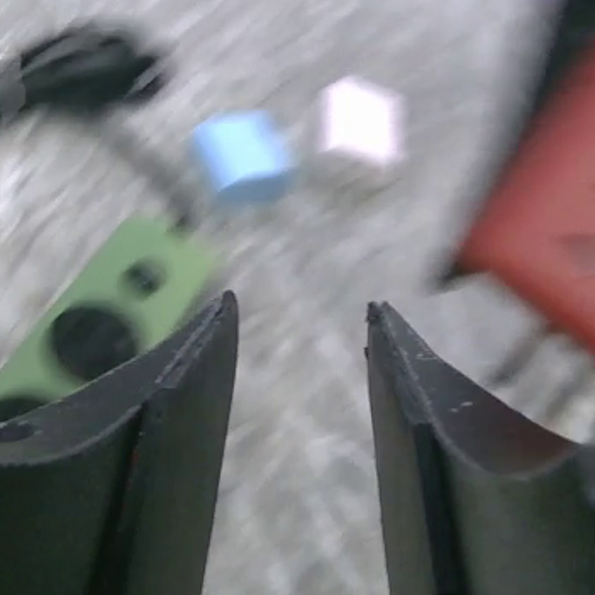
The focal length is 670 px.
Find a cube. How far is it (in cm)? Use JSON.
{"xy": [239, 151], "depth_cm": 35.2}
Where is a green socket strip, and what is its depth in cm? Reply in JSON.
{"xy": [134, 292], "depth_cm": 28.0}
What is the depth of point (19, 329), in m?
0.282
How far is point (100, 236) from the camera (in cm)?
32.2
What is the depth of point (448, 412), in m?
0.084
